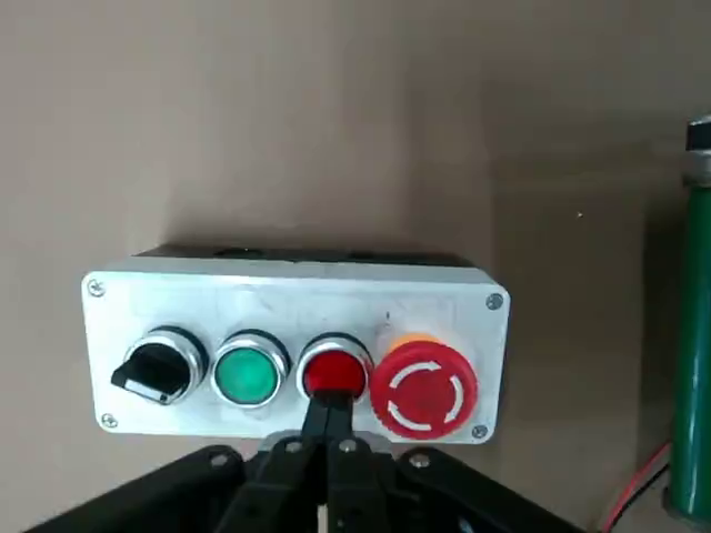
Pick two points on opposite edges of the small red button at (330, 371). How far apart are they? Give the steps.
Actual size ≈ 2.3 cm
Opposite edges: (305, 370), (365, 374)
Size in the image = √((365 − 305)² + (374 − 370)²) = 60 px
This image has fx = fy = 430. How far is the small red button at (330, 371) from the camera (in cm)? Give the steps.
Distance from the camera = focal length × actual size / size in the image = 430 × 2.3 / 60 = 16.5 cm
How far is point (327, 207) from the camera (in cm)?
22.6
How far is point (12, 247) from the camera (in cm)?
22.9
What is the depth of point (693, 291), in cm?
17.8
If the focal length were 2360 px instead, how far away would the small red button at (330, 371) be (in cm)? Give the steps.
Distance from the camera = focal length × actual size / size in the image = 2360 × 2.3 / 60 = 90.5 cm
